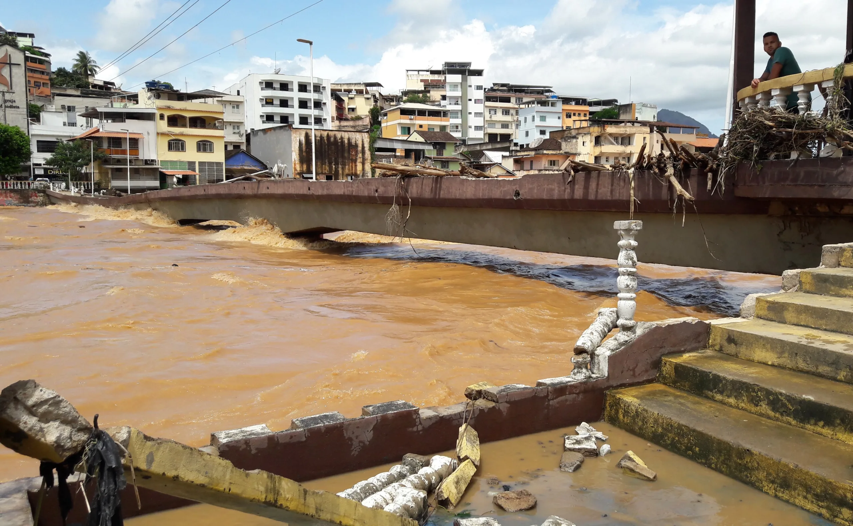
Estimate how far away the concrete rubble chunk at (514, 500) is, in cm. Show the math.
Opposite edges: (492, 502), (536, 499)
Actual span ≈ 24.6 cm
Span in pixels = √((536 - 492)² + (502 - 499)²) = 44 px
Focal length ≈ 610 px
Depth = focal length · actual span / span in pixels = 610 · 24.6 / 44 = 341.0 cm
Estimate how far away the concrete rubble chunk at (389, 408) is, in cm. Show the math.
Opposite edges: (361, 414), (415, 405)
Actual span ≈ 35.7 cm
Span in pixels = √((415 - 361)² + (414 - 405)²) = 55 px
Depth = focal length · actual span / span in pixels = 610 · 35.7 / 55 = 395.9 cm
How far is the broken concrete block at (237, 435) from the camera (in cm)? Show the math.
Opposite edges: (210, 440), (270, 430)
Actual span ≈ 35.4 cm
Span in pixels = √((270 - 210)² + (440 - 430)²) = 61 px
Depth = focal length · actual span / span in pixels = 610 · 35.4 / 61 = 354.0 cm
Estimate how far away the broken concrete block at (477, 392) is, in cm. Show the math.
Opposite edges: (464, 396), (494, 385)
Actual span ≈ 23.1 cm
Span in pixels = √((494 - 464)² + (396 - 385)²) = 32 px
Depth = focal length · actual span / span in pixels = 610 · 23.1 / 32 = 440.3 cm
